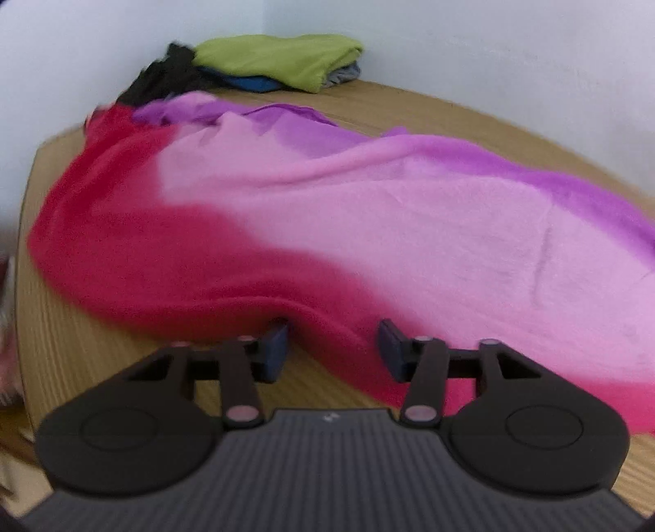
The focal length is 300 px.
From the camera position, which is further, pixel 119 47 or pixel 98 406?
pixel 119 47

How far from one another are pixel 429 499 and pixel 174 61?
840mm

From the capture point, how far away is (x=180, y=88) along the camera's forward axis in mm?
579

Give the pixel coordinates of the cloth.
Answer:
(368, 228)

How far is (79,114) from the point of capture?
579 millimetres

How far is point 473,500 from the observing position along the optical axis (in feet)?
0.11

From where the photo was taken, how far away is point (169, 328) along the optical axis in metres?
0.15

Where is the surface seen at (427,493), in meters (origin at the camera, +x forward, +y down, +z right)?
(0.038, 0.035, 0.017)

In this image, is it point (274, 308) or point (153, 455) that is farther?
point (274, 308)

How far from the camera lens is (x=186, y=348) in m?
0.09

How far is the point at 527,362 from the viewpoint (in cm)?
7.7

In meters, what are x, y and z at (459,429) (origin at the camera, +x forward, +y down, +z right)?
(0.053, 0.032, 0.029)

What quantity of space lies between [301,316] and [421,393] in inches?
3.24

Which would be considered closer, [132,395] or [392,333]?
[132,395]

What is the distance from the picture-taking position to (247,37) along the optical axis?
598mm

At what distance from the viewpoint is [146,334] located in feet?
0.52

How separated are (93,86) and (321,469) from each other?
1.00m

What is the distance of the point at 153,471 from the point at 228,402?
0.03m
